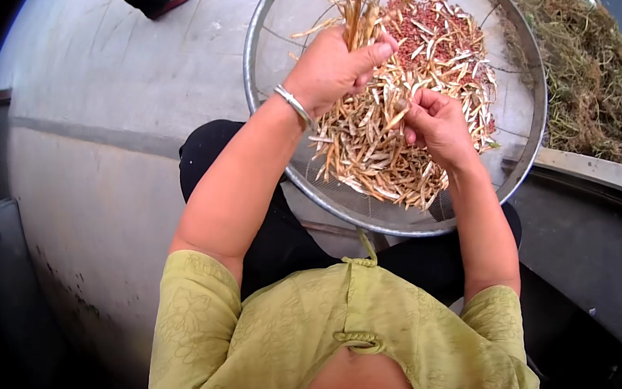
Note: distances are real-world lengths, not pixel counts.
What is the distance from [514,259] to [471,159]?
0.534 feet

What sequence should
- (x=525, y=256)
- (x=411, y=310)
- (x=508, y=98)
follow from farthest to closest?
1. (x=508, y=98)
2. (x=525, y=256)
3. (x=411, y=310)

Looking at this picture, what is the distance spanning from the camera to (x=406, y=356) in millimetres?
179

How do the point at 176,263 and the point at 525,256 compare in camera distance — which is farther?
the point at 525,256

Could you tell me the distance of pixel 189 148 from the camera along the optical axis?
0.280 meters

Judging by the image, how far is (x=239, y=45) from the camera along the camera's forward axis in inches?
24.84

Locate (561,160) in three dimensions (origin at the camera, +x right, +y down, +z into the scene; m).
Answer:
(0.773, -0.109, 0.448)

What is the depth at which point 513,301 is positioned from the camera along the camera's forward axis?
20.9 cm

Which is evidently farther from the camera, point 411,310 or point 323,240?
point 323,240

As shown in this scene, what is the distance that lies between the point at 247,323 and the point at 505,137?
3.264ft

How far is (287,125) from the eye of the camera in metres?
0.210

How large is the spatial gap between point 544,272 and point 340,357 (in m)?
0.762

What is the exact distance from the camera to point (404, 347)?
186 mm

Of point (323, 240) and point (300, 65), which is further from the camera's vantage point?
point (323, 240)

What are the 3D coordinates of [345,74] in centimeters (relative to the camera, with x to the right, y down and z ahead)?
(2.7, -10.3, 19.0)

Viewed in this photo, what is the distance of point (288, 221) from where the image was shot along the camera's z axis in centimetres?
38.1

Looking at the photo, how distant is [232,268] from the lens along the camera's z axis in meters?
0.273

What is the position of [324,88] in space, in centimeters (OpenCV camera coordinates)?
(0.9, -8.8, 19.1)

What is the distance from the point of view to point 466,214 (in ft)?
0.861

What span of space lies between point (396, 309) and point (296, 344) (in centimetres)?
11.1

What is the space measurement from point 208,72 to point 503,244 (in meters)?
0.833

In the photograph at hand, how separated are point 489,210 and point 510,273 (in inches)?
4.28

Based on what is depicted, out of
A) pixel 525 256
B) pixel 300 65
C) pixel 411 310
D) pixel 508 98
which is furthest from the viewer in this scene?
pixel 508 98
